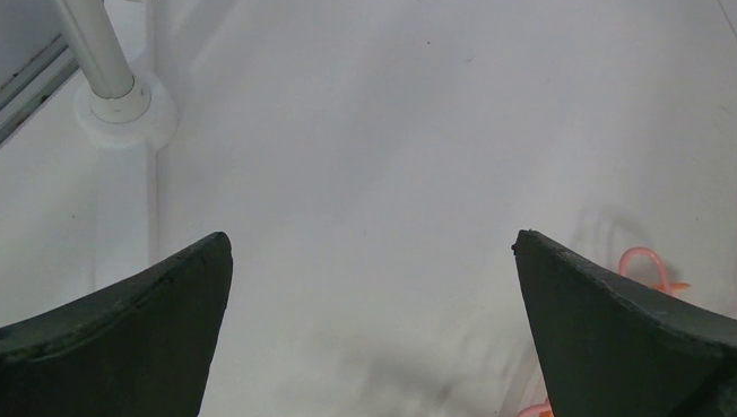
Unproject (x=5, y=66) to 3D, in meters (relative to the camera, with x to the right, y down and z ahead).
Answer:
(-0.281, -0.110, 0.373)

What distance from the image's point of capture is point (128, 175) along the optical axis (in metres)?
0.298

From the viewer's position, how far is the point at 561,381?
0.116m

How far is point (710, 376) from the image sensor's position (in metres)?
0.064

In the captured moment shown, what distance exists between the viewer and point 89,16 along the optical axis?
0.755ft

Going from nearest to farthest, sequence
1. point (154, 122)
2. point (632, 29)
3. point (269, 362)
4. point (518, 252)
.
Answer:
point (518, 252) → point (269, 362) → point (154, 122) → point (632, 29)

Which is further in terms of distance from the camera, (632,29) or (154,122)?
(632,29)

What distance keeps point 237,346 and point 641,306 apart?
24.5 cm

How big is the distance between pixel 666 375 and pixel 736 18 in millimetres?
491

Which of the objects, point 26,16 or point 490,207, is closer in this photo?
point 490,207

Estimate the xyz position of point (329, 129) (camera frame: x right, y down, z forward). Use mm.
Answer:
(-28, -57, 345)

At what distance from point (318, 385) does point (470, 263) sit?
0.122 metres

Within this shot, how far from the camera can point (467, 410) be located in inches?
11.34

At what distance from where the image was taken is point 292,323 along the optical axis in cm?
29.6

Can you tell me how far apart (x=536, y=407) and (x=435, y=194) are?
145mm

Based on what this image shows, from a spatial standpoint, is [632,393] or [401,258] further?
[401,258]

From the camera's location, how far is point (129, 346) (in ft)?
0.297

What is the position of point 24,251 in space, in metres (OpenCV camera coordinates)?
(-0.207, 0.026, 0.295)

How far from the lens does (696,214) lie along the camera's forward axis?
1.154ft

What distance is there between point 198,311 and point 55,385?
0.053m

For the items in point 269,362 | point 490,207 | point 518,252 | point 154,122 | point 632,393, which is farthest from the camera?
point 490,207

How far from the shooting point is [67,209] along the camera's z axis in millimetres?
307

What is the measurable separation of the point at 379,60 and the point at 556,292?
0.290m
